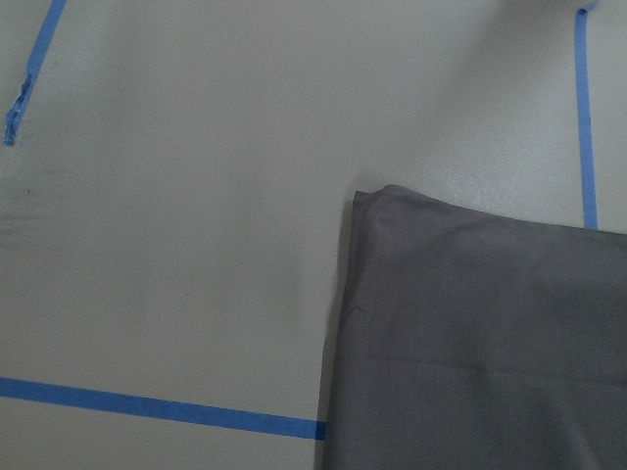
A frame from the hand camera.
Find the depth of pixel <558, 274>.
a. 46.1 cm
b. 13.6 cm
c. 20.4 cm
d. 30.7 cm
d
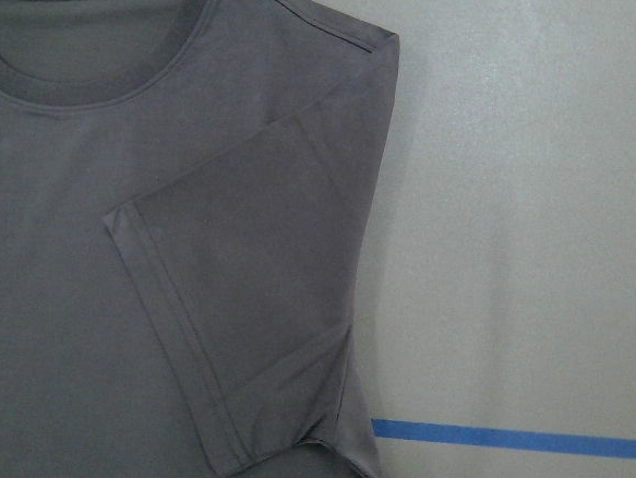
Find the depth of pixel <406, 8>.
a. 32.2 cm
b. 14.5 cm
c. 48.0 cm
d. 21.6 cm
a
